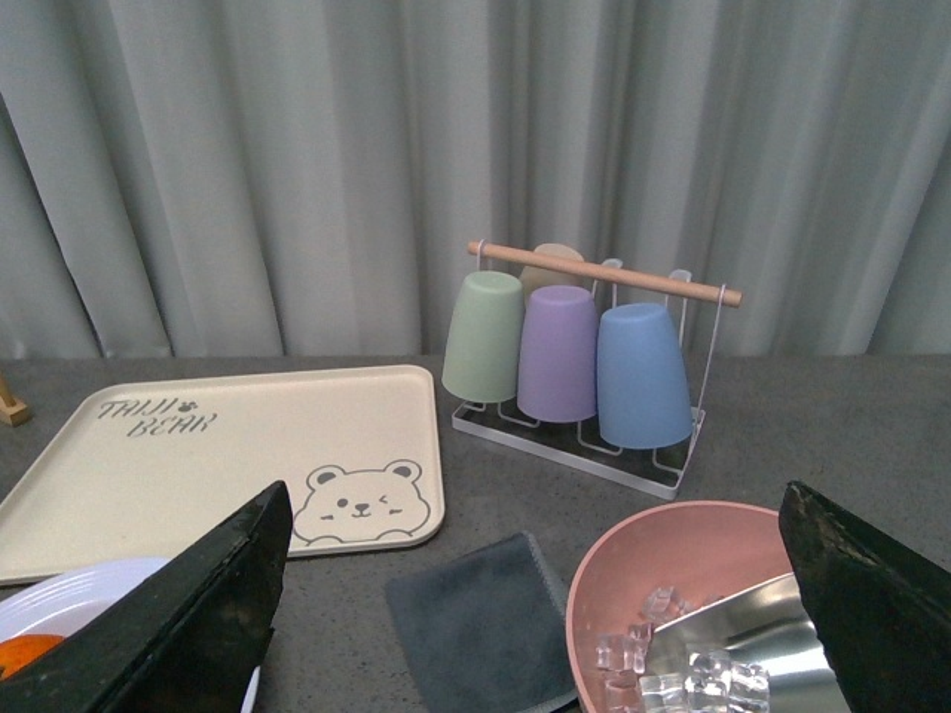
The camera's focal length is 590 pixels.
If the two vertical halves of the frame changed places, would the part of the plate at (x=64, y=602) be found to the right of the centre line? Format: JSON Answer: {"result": "yes"}
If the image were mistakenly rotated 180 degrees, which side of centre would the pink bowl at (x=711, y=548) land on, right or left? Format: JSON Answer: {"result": "left"}
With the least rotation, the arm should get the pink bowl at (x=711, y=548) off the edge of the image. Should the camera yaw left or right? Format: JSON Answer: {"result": "left"}
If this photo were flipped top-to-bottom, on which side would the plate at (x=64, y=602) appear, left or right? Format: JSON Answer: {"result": "left"}
